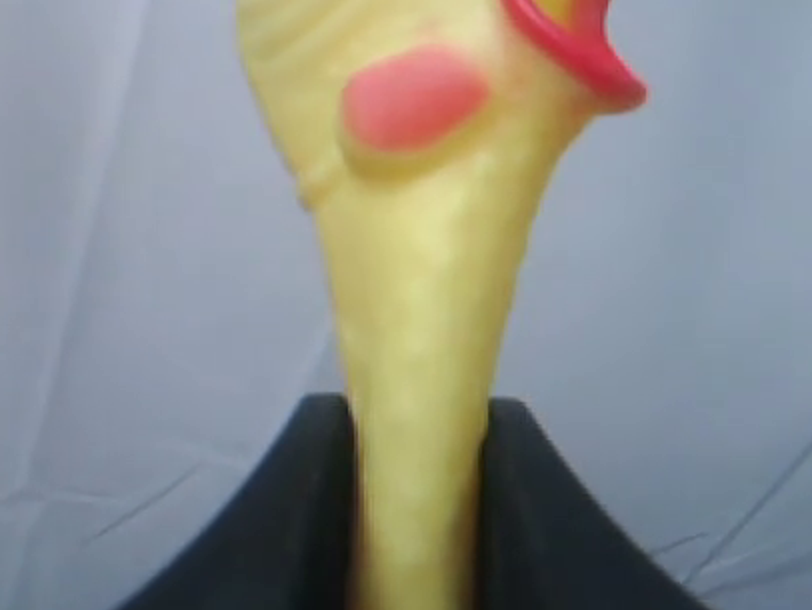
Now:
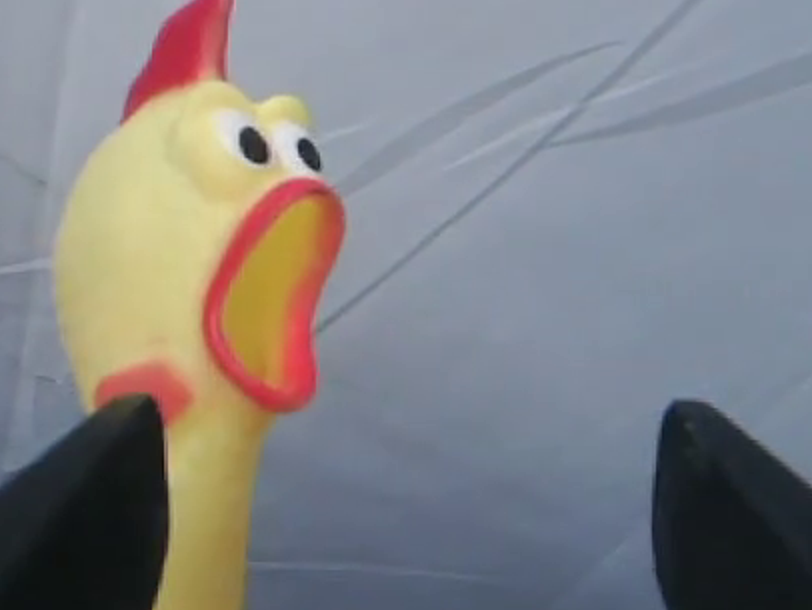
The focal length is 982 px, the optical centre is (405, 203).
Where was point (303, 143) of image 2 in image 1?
moved
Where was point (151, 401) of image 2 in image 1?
on the gripper
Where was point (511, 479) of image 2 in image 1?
out of view
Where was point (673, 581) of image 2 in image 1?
on the gripper
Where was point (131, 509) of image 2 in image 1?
on the gripper
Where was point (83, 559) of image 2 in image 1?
on the gripper
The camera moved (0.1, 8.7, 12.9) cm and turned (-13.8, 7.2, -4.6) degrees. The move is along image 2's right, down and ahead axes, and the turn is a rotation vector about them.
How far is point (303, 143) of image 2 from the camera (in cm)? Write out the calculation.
In image 1: it moved, so can't triangulate
Depth ≈ 15.8 cm
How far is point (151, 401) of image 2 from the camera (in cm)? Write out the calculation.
In image 1: it moves with the camera, so can't triangulate
Depth ≈ 11.3 cm
